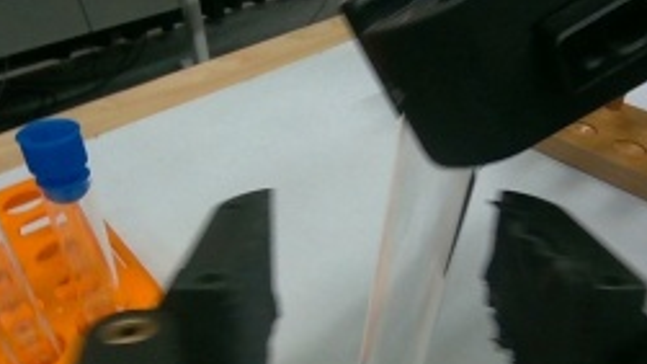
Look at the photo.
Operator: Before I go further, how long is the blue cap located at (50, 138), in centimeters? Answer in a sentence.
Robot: It measures roughly 2.4 centimetres.
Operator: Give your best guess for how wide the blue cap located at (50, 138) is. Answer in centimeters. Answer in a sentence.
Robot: That'd be about 1.5 centimetres.
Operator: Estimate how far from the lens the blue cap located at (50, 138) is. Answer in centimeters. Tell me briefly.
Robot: Around 14.7 centimetres.
